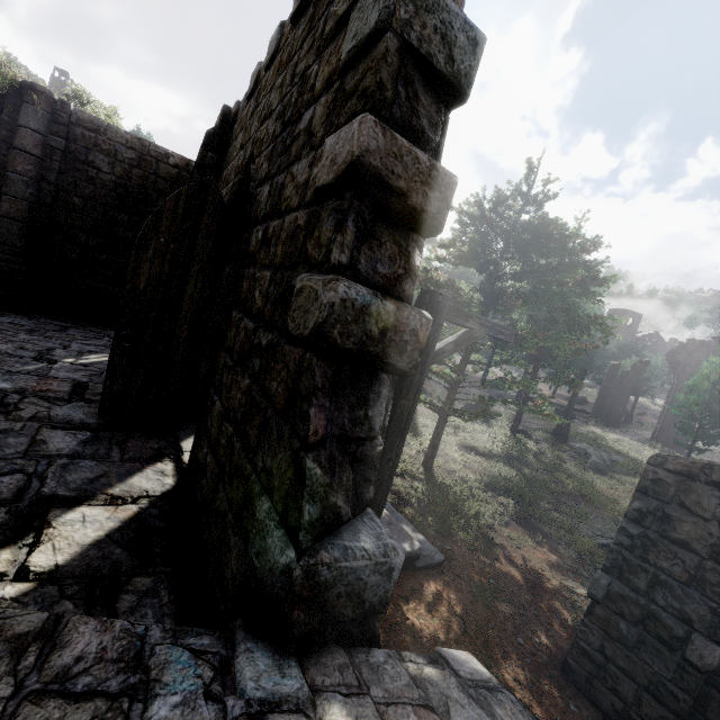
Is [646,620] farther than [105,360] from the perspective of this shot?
No

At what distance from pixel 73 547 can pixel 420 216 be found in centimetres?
378

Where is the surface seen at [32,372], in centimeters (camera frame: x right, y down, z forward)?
(-559, 22, 613)

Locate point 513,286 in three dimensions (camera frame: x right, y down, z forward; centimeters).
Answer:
(376, -180, 880)

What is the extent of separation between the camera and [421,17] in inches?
84.7

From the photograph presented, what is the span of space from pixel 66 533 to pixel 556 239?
40.5 ft

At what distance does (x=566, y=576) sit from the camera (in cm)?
820

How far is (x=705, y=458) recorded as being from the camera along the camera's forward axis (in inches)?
1195

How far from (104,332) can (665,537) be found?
1343 cm

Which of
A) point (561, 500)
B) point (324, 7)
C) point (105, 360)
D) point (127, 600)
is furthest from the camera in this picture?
point (561, 500)

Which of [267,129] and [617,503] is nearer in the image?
[267,129]

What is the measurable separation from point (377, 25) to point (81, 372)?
7477 millimetres

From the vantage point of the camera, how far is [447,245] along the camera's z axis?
10.8 meters

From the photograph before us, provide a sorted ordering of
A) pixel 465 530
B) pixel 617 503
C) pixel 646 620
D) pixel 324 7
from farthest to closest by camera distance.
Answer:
1. pixel 617 503
2. pixel 465 530
3. pixel 646 620
4. pixel 324 7

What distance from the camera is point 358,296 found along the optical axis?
80.0 inches

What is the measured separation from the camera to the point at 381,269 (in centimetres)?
230

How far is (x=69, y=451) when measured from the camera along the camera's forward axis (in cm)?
430

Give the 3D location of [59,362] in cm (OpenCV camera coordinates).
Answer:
(-583, 5, 697)

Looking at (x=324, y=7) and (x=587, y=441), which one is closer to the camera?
(x=324, y=7)

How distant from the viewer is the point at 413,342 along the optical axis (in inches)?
90.2

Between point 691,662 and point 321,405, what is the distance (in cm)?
609

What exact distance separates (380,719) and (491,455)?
594 inches

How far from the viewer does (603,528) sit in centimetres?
1147
